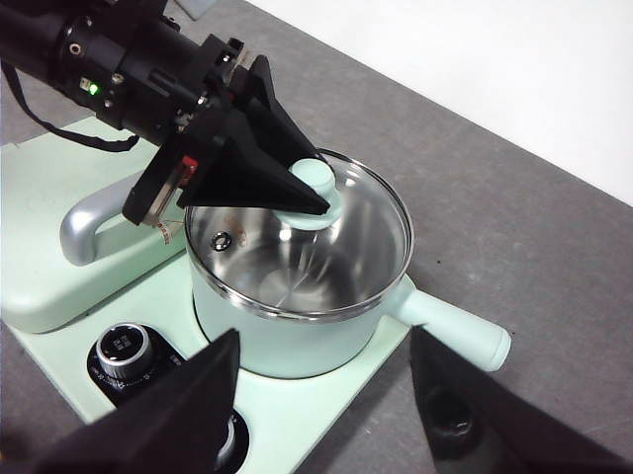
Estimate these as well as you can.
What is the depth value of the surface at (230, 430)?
0.276 meters

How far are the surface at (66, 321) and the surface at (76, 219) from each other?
0.076 meters

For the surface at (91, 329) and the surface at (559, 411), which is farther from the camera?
the surface at (559, 411)

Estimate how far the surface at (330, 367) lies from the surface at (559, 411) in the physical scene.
0.224 meters

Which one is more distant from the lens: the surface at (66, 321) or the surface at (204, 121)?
the surface at (66, 321)

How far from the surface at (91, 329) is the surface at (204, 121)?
0.195 meters

